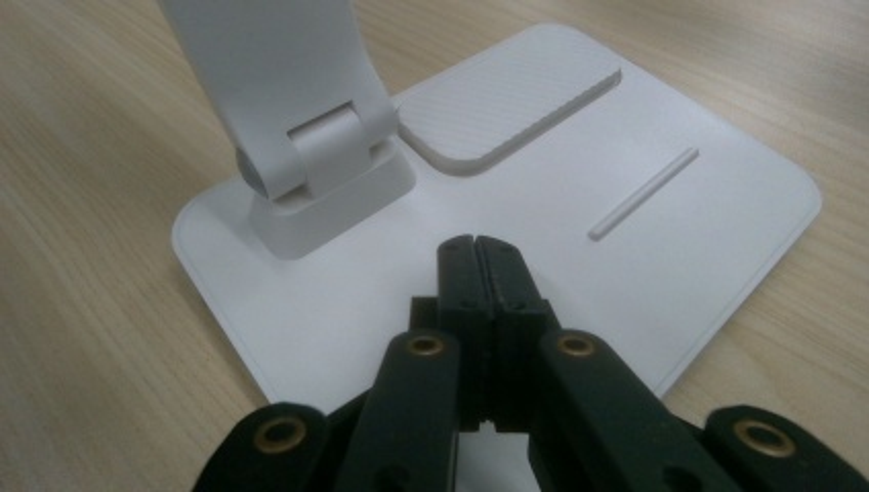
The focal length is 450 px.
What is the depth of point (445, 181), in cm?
13.7
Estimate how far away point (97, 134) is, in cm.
16.7
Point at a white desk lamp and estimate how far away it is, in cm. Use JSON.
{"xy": [568, 158], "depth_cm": 14.3}
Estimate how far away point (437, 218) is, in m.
0.129
